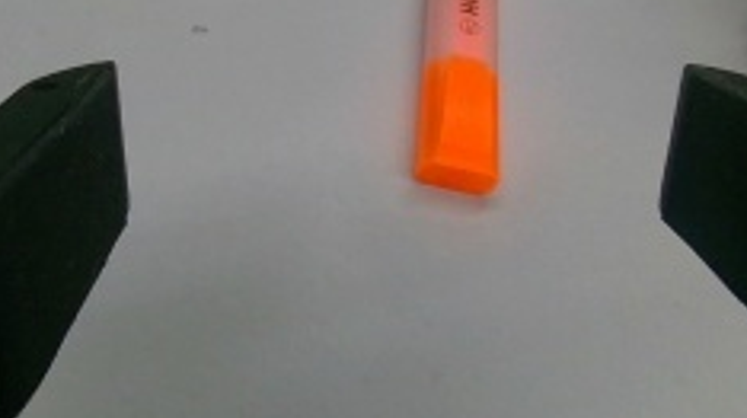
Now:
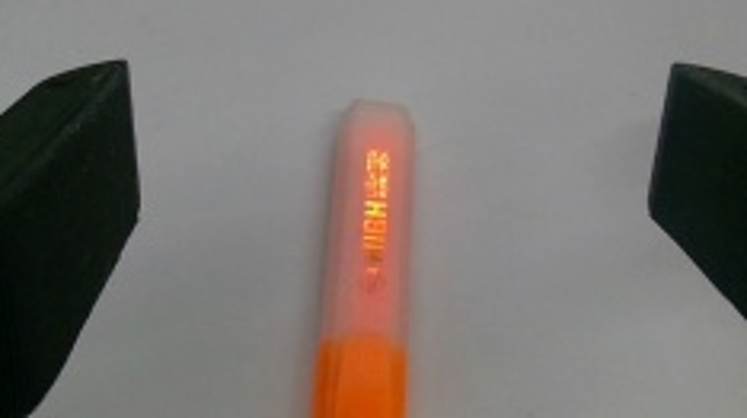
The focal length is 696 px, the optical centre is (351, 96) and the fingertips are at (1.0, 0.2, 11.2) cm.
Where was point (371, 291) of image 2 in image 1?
[470, 32]
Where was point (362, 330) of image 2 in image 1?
[463, 56]
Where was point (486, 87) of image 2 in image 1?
out of view
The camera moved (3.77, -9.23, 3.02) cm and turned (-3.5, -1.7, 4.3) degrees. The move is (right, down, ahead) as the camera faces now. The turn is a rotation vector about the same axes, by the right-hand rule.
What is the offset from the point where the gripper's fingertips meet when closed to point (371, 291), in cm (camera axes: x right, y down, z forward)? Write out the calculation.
Match in image 1: (470, 32)
Lens distortion: small
Without the rotation = (470, 32) rotated by (3.5, 1.7, -4.3) degrees = (486, -21)
Parallax in y = -21 - 291 = -312 px
Pixels from centre = -21 - 96 = -117 px
Depth = (focal length * move down - pixels from centre * move ahead) / parallax = (696 * (-9.23) - (-117) * 3.02) / (-312) = (-6424.08 - (-353.34)) / (-312) = -6070.74 / (-312) = 19.5 cm
Right of the camera = (x - centre x) * depth / focal length = (371 - 351) * 19.5 / 696 = 0.6 cm
Down from the camera = (y - centre y) * depth / focal length = (291 - 96) * 19.5 / 696 = 5.5 cm
Offset = (right, down, depth) - fingertips = (0.6, 5.5, 19.5) - (1.0, 0.2, 11.2) = (-0.4, 5.3, 8.3) cm
Between the fingers? no
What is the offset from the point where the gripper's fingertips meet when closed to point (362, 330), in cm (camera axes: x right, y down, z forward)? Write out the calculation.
Match in image 1: (463, 56)
Lens distortion: small
Without the rotation = (463, 56) rotated by (3.5, 1.7, -4.3) degrees = (480, 4)
Parallax in y = 4 - 330 = -326 px
Pixels from centre = 4 - 96 = -92 px
Depth = (focal length * move down - pixels from centre * move ahead) / parallax = (696 * (-9.23) - (-92) * 3.02) / (-326) = (-6424.08 - (-277.84)) / (-326) = -6146.24 / (-326) = 18.9 cm
Right of the camera = (x - centre x) * depth / focal length = (362 - 351) * 18.9 / 696 = 0.3 cm
Down from the camera = (y - centre y) * depth / focal length = (330 - 96) * 18.9 / 696 = 6.4 cm
Offset = (right, down, depth) - fingertips = (0.3, 6.4, 18.9) - (1.0, 0.2, 11.2) = (-0.7, 6.2, 7.7) cm
Between the fingers? no
